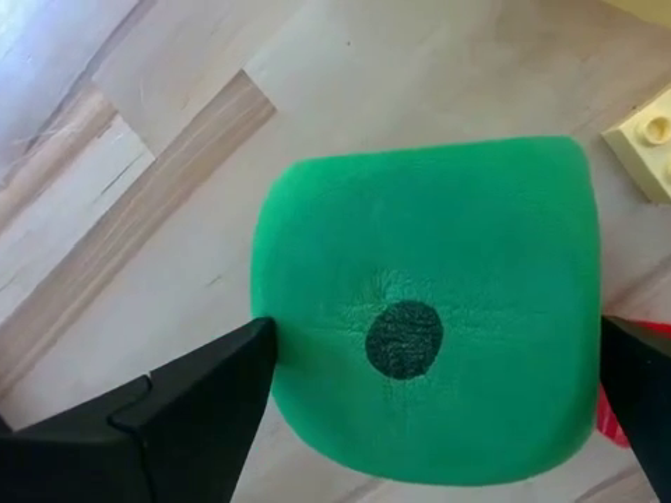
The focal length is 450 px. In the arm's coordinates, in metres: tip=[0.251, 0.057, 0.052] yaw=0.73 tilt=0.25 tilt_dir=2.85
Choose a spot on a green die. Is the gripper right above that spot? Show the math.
Green die: at (428, 305)
Where the gripper would land: (438, 334)
Error right in the picture ~ -0.003 m
Error up in the picture ~ 0.009 m
Picture right, in the arm's axes = (cos(yaw), sin(yaw)) = (cos(0.73), sin(0.73)) = (0.745, 0.667)
Picture up, in the arm's axes = (-sin(yaw), cos(yaw)) = (-0.667, 0.745)
Move = error right * picture right + error up * picture up = -0.003 * (0.745, 0.667) + 0.009 * (-0.667, 0.745) = (-0.008, 0.005) m
Goal = tip + move = (0.251, 0.057) + (-0.008, 0.005) = (0.243, 0.062) m
Distance to move = sqrt((-0.008)**2 + 0.005**2) = 0.009 m
Lined up (within 0.02 m)? 0.009 < 0.02, so yes
